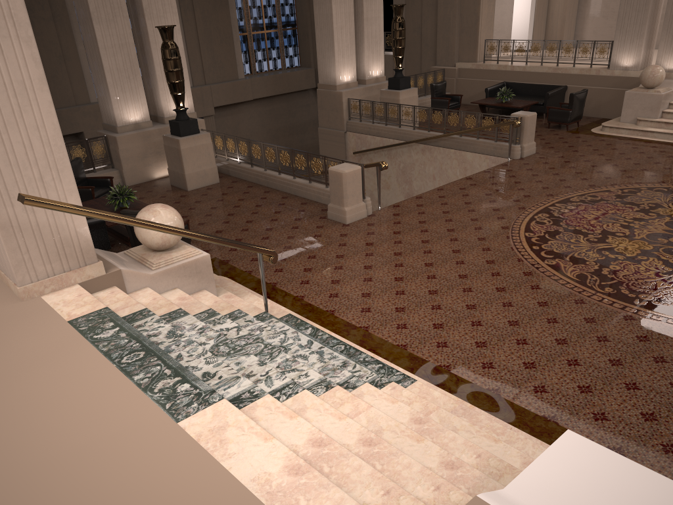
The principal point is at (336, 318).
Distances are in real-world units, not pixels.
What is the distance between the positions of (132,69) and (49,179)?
24.5 ft

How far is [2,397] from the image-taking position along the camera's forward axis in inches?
147

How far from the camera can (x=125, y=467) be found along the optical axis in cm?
311

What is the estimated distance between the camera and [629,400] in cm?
485

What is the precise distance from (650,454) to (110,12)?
36.6 feet

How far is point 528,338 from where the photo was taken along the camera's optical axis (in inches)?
228

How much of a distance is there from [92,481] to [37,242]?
2724 millimetres

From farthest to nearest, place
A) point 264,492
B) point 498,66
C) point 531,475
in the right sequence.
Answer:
point 498,66, point 531,475, point 264,492

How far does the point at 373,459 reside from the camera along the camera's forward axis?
3.43 meters

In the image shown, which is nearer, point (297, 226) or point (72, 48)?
point (297, 226)

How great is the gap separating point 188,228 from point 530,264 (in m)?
4.59

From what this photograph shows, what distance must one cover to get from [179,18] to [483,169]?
11718 mm

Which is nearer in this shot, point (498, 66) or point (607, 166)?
point (607, 166)

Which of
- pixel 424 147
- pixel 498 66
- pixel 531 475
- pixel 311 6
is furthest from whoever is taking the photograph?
pixel 311 6

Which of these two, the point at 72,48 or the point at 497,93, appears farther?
the point at 72,48

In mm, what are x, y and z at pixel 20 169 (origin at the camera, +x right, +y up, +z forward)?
(-2538, 1197, 4653)

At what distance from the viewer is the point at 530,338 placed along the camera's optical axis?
5785mm

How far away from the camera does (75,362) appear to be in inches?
160

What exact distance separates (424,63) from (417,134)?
6.34 meters

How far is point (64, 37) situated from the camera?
16104 mm

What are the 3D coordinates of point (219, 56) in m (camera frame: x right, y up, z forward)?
(-3.89, 8.75, 19.29)

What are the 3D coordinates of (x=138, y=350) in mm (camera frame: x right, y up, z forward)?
(-1423, -224, 4159)

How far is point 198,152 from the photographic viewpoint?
35.8 feet
